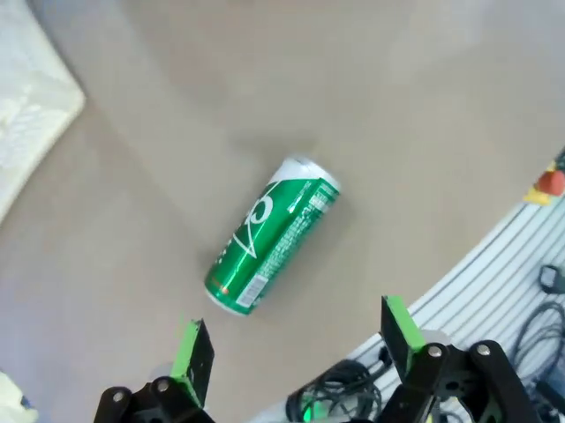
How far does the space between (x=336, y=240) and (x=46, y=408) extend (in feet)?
1.37

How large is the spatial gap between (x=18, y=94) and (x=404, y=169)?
15.75 inches

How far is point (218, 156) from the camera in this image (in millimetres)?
273

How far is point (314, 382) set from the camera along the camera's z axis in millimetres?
414

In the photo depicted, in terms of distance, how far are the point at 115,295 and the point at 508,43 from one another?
0.55 meters

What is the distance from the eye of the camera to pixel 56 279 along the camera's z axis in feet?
0.87

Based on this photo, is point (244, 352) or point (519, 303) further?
point (519, 303)

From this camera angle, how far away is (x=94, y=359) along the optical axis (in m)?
0.28

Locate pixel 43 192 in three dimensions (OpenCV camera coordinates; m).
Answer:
(-0.228, -0.025, 0.253)

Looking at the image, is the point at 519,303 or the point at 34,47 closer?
the point at 34,47

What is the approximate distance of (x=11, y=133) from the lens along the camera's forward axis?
0.23 metres

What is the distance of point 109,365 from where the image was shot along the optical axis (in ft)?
0.93

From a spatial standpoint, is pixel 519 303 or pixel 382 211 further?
pixel 519 303

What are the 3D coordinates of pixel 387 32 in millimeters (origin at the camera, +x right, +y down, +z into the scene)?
(112, -191, 276)

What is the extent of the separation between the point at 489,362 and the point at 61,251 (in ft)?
1.10

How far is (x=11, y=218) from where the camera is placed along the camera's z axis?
9.85 inches

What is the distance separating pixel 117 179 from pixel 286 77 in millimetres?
178

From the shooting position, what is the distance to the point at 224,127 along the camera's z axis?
0.27 meters

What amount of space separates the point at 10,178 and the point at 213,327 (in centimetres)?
25.6

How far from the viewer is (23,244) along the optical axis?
10.05 inches

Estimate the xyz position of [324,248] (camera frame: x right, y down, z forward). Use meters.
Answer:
(0.044, 0.028, 0.297)
